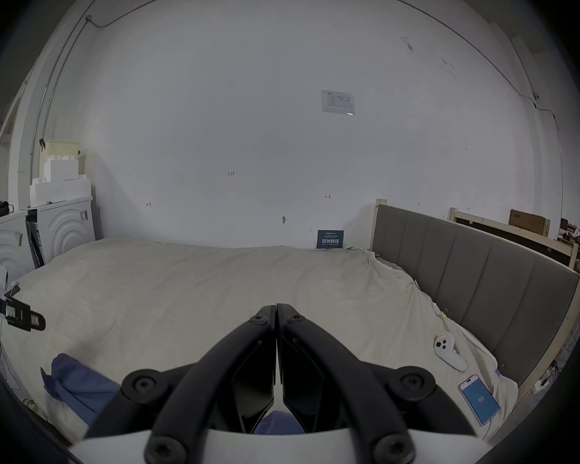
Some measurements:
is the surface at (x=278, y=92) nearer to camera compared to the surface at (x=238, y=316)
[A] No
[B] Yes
A
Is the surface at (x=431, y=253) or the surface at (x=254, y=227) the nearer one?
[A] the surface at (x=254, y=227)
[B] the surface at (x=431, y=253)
B
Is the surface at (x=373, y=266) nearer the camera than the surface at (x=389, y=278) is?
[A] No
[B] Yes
A
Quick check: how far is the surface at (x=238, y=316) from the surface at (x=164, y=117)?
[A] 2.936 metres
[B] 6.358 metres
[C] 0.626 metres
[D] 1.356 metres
D
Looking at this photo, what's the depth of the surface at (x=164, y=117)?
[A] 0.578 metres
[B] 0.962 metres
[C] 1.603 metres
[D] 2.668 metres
B
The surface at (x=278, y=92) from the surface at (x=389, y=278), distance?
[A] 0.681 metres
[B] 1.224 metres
B
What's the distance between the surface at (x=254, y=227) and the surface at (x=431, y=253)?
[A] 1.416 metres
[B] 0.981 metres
B
